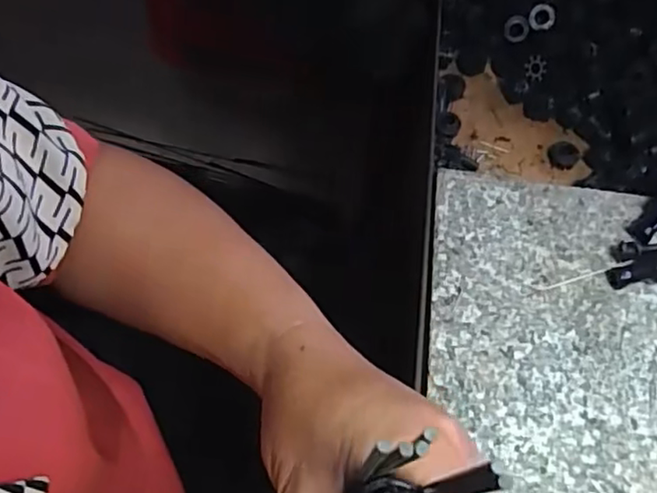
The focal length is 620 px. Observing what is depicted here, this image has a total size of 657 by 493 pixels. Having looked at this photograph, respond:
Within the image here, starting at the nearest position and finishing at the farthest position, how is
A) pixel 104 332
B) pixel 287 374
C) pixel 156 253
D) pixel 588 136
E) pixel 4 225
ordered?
1. pixel 287 374
2. pixel 4 225
3. pixel 156 253
4. pixel 588 136
5. pixel 104 332

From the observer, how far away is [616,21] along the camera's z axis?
452 millimetres

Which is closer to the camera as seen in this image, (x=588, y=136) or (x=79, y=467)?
(x=79, y=467)

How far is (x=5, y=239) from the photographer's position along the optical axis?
27.9 centimetres

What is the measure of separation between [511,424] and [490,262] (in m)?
0.09

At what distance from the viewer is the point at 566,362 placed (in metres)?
0.35

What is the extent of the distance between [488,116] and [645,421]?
22.8 cm

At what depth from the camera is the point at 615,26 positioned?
1.485ft

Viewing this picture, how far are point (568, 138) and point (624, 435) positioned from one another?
21.1 centimetres

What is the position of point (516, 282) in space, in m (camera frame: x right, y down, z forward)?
(0.111, 0.021, 0.368)

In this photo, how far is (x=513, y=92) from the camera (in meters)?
0.46

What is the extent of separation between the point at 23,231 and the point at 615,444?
312 mm

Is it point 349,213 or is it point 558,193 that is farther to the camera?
point 349,213

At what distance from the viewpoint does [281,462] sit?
0.710ft

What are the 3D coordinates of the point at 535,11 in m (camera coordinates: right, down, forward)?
(0.153, -0.174, 0.453)

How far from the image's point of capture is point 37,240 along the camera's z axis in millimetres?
290

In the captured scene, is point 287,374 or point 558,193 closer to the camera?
point 287,374

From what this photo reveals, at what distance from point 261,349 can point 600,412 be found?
19.7 cm

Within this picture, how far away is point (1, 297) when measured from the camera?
25.7cm

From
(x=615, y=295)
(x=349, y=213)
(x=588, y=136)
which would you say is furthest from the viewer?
(x=349, y=213)

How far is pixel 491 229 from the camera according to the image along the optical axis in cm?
38.1

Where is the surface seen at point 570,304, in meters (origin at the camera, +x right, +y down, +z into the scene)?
(0.142, 0.034, 0.363)

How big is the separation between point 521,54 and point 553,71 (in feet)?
0.09
